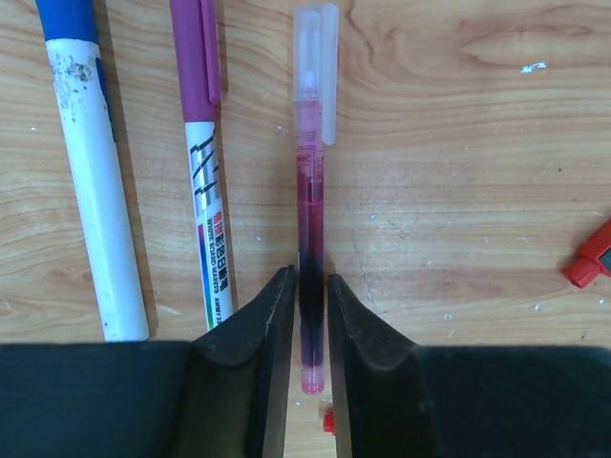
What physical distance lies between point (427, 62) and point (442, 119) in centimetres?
2.1

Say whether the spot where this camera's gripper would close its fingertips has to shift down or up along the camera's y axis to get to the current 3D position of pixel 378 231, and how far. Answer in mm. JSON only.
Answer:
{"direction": "up", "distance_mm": 19}

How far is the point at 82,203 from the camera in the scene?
0.418ft

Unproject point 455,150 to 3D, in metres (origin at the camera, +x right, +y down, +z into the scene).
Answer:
(0.055, -0.032, 0.143)

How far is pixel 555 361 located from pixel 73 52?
0.471 feet

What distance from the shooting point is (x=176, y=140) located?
0.447 feet

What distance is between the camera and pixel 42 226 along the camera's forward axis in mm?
141

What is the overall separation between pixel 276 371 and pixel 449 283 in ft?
0.336

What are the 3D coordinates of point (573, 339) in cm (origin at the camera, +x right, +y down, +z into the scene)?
(11.8, 4.8, 16.6)

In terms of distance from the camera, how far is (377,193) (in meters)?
0.145

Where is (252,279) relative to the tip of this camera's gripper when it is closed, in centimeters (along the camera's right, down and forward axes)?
(-2.3, 0.0, 0.2)

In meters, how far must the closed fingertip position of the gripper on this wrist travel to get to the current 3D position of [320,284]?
0.007

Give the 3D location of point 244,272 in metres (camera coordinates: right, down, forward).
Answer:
(-0.027, 0.016, 0.150)

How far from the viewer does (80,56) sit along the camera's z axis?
0.116 m

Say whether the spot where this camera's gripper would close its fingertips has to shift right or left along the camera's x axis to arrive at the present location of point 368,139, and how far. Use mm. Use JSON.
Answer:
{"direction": "right", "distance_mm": 22}

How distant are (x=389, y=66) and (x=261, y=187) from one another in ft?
0.212

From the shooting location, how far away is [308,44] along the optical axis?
4.97 inches

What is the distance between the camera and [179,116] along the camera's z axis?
0.441ft

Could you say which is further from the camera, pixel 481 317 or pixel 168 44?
pixel 481 317

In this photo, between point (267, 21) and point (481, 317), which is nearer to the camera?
point (267, 21)

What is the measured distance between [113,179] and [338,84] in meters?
0.086

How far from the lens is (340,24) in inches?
5.11

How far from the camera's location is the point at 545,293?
6.28 inches

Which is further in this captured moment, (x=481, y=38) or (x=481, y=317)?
(x=481, y=317)

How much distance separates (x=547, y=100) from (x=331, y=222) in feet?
0.309
